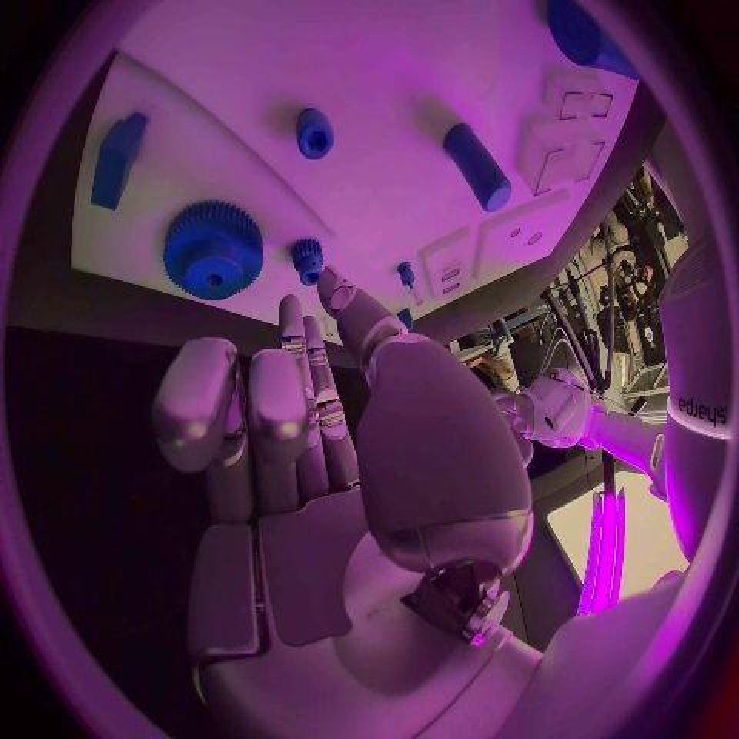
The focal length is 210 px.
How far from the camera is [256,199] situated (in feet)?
0.284

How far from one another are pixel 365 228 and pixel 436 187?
1.98 inches

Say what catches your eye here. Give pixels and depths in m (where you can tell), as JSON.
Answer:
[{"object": "blue block", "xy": [119, 159]}, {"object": "large blue gear", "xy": [213, 251], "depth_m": 0.083}, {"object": "small blue gear", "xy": [308, 259], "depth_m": 0.126}]

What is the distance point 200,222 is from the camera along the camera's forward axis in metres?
0.072

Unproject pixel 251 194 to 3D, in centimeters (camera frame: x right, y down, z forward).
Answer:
(-5.7, -7.1, 8.3)

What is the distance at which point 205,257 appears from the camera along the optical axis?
81mm

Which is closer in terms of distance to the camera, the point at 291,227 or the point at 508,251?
the point at 291,227

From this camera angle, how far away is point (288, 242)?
0.123 metres

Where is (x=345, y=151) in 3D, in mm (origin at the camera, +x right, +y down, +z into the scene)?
(-8, -77, 73)

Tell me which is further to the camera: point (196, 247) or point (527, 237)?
point (527, 237)

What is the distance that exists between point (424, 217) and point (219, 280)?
0.144 m

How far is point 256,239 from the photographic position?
100mm

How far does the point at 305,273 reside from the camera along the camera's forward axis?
12.7 cm

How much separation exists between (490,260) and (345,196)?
205mm

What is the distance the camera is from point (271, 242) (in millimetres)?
117

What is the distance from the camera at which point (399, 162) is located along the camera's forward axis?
85 millimetres

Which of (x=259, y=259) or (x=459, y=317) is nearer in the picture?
(x=259, y=259)

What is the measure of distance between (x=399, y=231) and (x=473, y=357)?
1656mm
